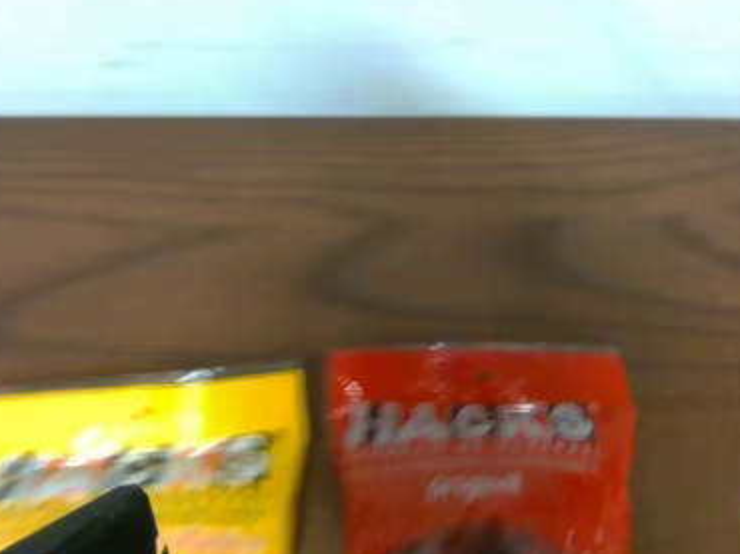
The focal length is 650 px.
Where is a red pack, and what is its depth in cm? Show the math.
Location: (479, 431)
Edge pixels: (347, 505), (629, 503)
Size in pixels = sqrt((629 - 347)^2 + (505 - 503)^2) = 282 px
True size ≈ 9.7 cm
Distance = focal length * true size / size in pixels = 650 * 9.7 / 282 = 22.4 cm
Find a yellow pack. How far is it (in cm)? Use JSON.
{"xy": [195, 433], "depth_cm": 21.7}
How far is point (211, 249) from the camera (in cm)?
27.7
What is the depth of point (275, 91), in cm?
32.9
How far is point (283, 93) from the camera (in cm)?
33.1
